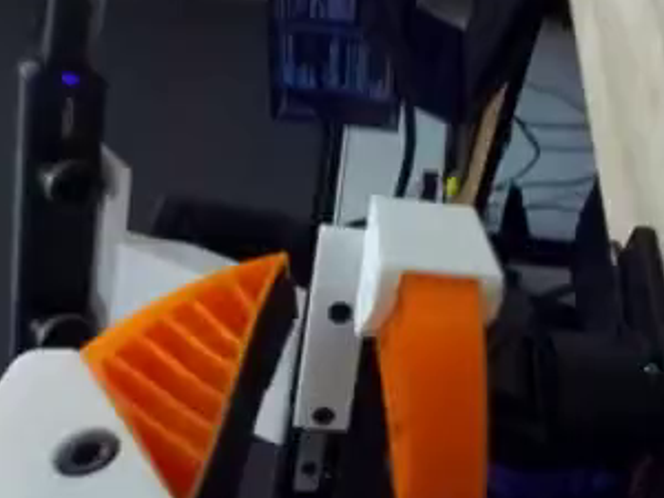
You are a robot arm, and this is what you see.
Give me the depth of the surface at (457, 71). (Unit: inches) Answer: 78.6
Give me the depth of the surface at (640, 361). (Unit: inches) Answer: 15.8
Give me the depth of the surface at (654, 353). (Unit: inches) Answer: 16.1
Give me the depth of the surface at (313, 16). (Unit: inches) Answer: 80.0
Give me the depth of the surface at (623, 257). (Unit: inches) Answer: 19.0
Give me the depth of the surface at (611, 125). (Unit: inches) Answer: 22.7
